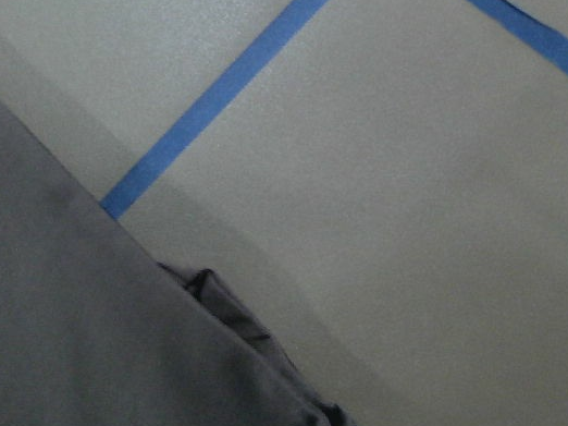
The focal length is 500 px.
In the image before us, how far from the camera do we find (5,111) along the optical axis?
0.201m

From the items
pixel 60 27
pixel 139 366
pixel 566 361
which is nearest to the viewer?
pixel 566 361

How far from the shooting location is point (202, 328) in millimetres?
174

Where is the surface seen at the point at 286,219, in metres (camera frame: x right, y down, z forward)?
(0.001, 0.002, 0.177)

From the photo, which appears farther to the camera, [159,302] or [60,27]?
[60,27]

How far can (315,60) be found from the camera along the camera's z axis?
0.183m

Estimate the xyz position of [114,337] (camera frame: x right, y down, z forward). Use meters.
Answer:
(-0.060, 0.044, 0.180)

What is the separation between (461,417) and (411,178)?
78 mm

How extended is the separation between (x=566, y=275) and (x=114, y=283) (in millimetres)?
152

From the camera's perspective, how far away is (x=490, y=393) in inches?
6.23

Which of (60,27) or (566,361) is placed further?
(60,27)

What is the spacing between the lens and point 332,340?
169 mm

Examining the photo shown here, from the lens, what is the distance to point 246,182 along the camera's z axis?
0.594ft

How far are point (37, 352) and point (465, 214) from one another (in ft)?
0.518

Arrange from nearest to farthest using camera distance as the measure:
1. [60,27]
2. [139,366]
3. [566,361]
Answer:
[566,361] < [139,366] < [60,27]

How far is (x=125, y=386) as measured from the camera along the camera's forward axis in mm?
177

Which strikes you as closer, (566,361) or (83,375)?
(566,361)

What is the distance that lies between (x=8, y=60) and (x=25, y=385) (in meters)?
0.129

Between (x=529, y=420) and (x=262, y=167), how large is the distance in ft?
0.386

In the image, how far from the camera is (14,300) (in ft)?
0.615

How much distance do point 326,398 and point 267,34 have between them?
0.131 m

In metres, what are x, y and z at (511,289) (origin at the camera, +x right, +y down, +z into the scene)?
(0.073, 0.024, 0.161)

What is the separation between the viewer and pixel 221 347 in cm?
17.2
